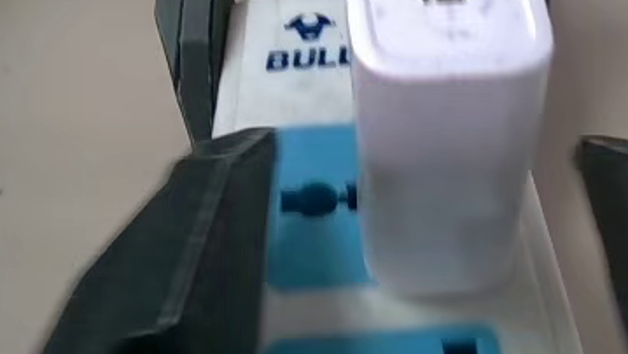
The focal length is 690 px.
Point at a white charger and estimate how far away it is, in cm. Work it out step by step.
Pixel: (443, 102)
Opposite edges: (354, 99), (546, 86)
Size in the image = sqrt((546 - 354)^2 + (99 - 86)^2) = 192 px
Physical size ≈ 2.3 cm
Distance from the camera = focal length * physical size / size in the image = 690 * 2.3 / 192 = 8.3 cm
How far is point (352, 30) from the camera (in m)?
0.085
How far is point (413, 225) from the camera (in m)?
0.096
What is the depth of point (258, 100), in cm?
13.3
